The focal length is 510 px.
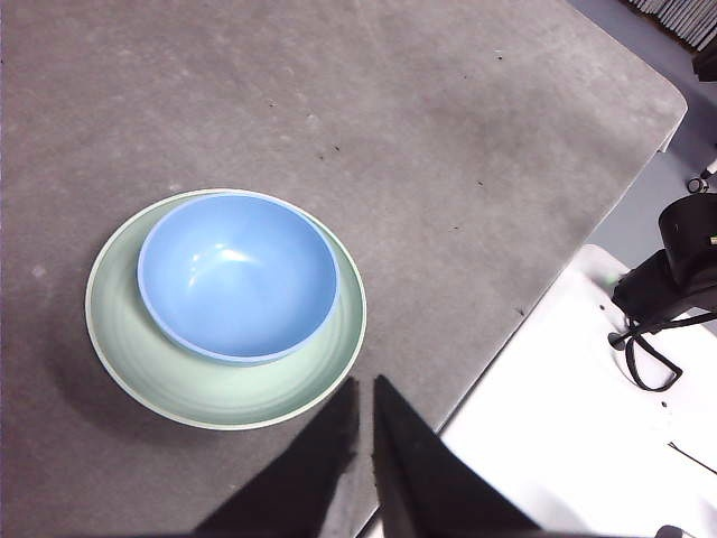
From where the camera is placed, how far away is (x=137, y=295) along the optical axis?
0.37 metres

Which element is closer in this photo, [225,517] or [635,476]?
[225,517]

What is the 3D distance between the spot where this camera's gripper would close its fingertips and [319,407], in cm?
27.9

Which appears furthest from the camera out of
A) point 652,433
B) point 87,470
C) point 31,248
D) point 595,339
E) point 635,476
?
point 595,339

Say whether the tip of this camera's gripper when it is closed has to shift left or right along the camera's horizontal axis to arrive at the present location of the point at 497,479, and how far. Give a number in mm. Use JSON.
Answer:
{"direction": "right", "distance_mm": 100}

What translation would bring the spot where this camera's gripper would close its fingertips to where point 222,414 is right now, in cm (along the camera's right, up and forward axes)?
(-9.9, -6.8, 22.3)

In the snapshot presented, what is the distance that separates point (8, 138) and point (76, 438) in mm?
261

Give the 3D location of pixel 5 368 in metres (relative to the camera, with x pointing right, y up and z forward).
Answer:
(-0.235, -0.064, 0.332)

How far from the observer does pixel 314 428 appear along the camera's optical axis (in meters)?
0.10

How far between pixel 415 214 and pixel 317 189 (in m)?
0.10

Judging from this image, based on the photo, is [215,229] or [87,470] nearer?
[87,470]

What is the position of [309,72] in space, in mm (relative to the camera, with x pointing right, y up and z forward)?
(-65, 225, 582)

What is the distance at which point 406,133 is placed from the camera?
0.58 meters

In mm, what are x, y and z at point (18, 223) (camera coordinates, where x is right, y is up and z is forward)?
(-264, 35, 387)

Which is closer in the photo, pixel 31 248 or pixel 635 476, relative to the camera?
pixel 31 248

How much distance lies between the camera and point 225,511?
71 millimetres

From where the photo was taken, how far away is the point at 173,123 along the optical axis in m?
0.48

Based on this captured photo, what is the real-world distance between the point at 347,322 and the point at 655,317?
0.30 meters

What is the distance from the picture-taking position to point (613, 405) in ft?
1.51

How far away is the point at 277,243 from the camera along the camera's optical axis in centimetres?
42.1

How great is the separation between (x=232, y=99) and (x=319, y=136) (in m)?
0.10

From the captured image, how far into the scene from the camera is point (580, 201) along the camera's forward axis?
61.5 centimetres

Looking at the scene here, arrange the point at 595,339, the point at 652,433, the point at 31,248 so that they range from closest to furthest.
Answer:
the point at 31,248
the point at 652,433
the point at 595,339

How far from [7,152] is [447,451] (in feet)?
1.52

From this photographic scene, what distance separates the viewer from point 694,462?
1.494 ft

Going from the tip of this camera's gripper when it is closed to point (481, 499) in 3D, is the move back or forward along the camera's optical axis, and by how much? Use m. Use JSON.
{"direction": "back", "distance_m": 0.050}

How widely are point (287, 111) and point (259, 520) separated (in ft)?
1.68
